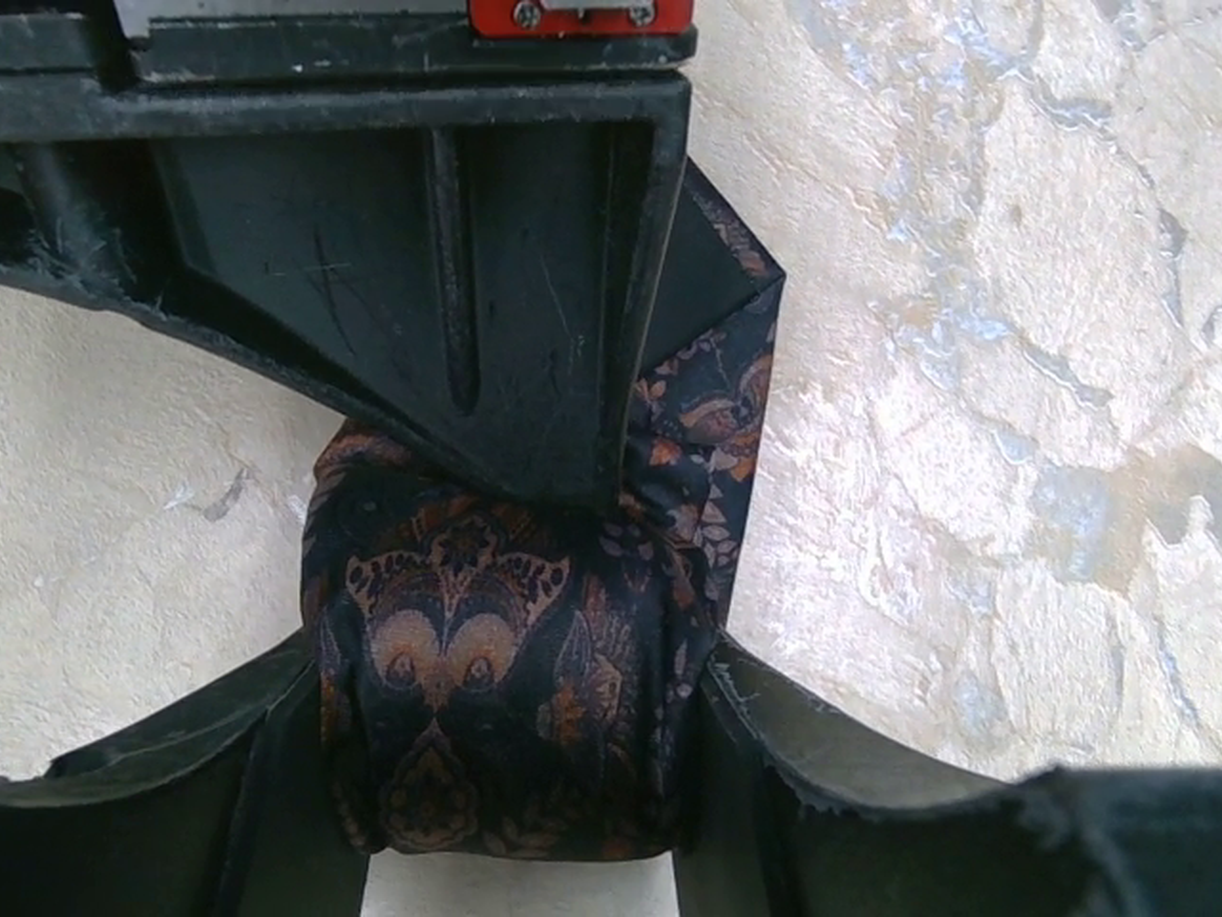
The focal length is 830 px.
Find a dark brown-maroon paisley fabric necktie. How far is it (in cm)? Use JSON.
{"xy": [512, 621], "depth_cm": 10.6}
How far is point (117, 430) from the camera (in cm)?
15.3
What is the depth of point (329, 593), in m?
0.111
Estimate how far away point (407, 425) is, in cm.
11.0
